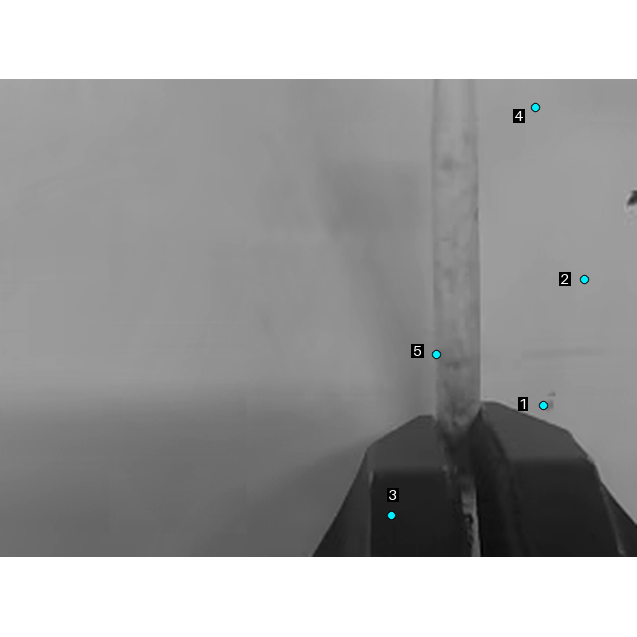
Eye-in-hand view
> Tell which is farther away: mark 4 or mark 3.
mark 4
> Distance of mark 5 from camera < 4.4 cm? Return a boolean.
False
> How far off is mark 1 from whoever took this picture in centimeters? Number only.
10.4
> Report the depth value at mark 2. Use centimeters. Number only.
11.0
